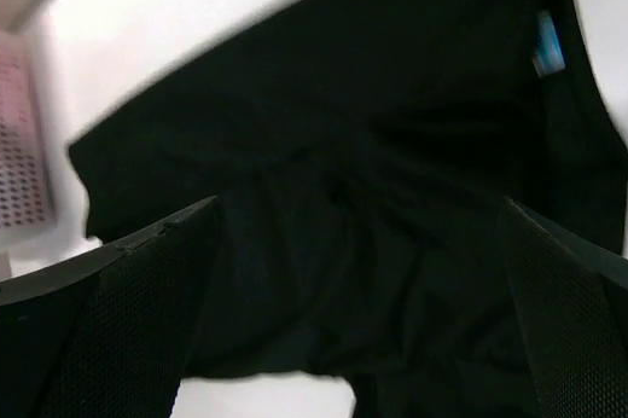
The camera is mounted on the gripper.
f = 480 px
Could you work out how far sideways the hand must move to line up with the cloth at (344, 139)? Report lengths in metres.
=> Left: 0.020 m
What's the depth to the cloth at (344, 139)? Report lengths in metres.
=> Approximately 0.343 m
